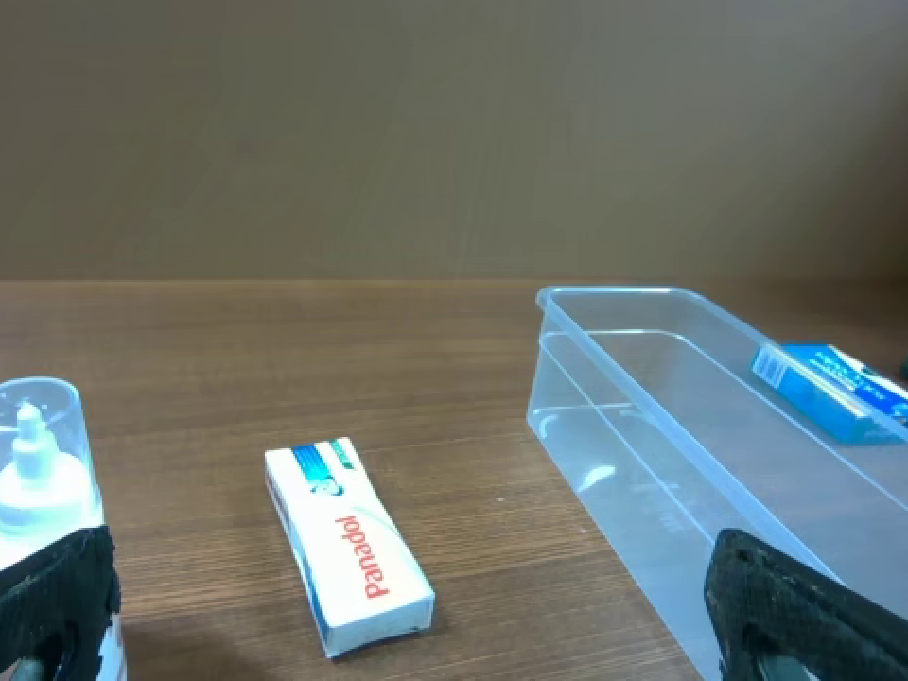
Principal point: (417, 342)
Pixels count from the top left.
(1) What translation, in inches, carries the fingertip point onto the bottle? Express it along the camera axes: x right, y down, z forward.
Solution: -4.6, -0.4, 3.5
